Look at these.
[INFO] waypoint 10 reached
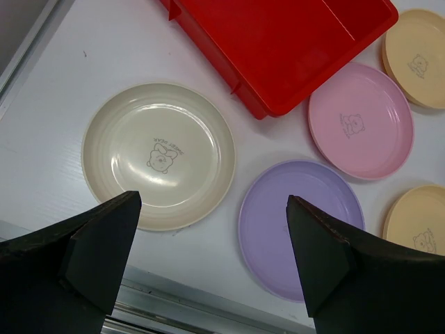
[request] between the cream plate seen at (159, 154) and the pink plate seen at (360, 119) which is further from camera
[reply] The pink plate
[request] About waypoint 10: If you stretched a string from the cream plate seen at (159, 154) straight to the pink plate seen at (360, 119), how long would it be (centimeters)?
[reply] 34.1 cm
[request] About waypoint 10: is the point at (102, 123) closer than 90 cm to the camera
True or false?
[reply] True
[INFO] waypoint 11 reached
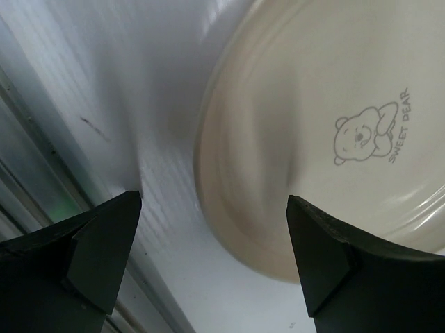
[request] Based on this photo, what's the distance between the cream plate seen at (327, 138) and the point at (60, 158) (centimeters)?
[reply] 14.0 cm
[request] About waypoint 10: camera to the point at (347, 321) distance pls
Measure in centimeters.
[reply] 7.9 cm
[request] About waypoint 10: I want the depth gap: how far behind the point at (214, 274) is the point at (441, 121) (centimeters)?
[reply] 13.8 cm
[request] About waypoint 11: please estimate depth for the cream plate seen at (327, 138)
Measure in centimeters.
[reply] 14.8 cm
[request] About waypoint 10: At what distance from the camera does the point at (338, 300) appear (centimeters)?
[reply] 8.3 cm
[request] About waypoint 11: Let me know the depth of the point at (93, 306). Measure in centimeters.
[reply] 9.9 cm
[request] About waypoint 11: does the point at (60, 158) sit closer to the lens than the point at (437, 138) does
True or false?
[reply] True
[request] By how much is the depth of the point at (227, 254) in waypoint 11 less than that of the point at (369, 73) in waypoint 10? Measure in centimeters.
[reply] 29.4 cm
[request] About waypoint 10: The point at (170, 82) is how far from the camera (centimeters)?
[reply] 38.2 cm
